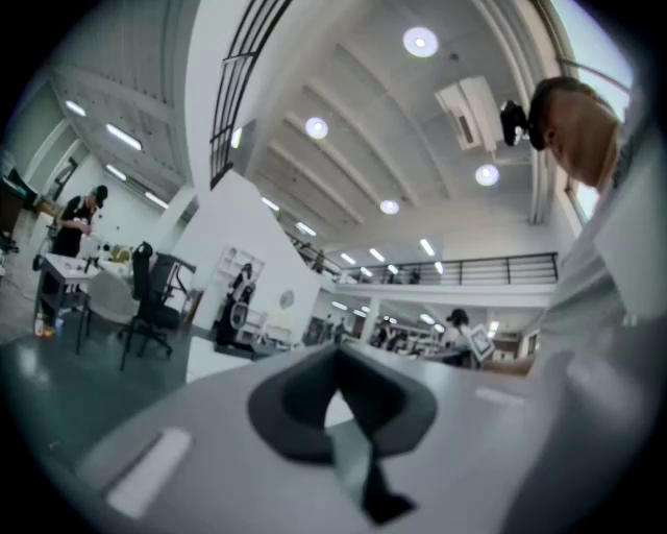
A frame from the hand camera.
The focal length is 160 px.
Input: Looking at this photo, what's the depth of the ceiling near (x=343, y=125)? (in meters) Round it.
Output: 3.9 metres
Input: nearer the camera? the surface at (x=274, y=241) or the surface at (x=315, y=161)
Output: the surface at (x=274, y=241)
